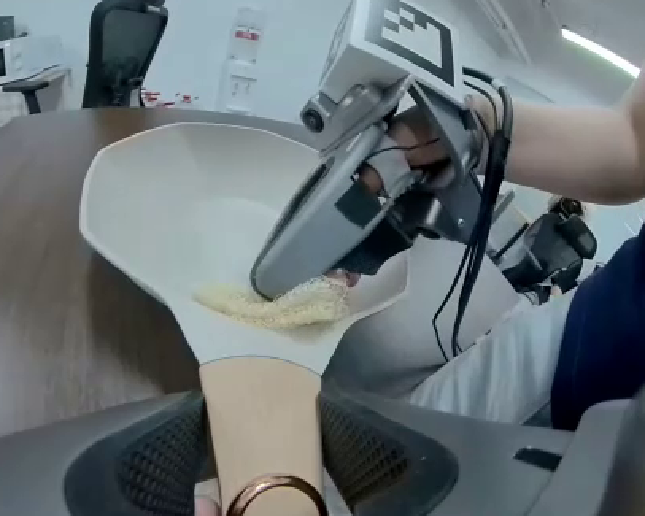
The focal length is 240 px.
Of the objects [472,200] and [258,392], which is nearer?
[258,392]

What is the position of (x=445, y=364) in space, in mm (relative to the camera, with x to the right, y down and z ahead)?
(162, 131, 289)

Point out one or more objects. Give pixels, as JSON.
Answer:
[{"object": "black office chair", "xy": [123, 27]}]

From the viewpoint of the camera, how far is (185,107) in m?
1.710

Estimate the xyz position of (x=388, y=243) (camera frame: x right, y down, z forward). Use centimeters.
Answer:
(4.8, -1.0, 17.8)

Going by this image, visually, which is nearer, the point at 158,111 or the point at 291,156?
the point at 291,156

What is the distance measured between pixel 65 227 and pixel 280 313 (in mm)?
274

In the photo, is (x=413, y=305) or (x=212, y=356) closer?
(x=212, y=356)

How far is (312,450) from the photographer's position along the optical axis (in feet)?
0.253

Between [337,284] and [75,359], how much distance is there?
0.676ft

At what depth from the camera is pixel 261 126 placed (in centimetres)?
64.7

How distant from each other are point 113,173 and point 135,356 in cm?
16.9

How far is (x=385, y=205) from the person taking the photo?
13.3cm

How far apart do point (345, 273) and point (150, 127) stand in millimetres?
546

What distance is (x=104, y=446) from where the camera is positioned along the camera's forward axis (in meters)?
0.030

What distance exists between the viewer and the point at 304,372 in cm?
9.4

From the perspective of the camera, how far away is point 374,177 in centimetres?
12.9

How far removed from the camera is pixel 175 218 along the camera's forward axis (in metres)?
0.246
